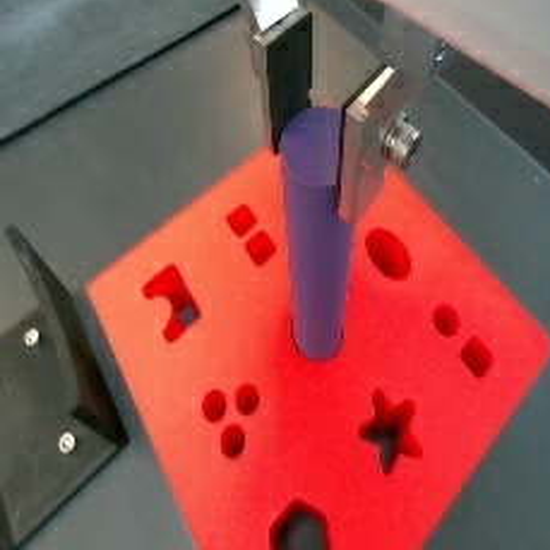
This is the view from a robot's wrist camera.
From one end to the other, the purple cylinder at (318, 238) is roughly 12.3 cm.
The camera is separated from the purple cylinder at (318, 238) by 15.8 cm.
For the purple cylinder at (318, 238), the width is 2.7 cm.
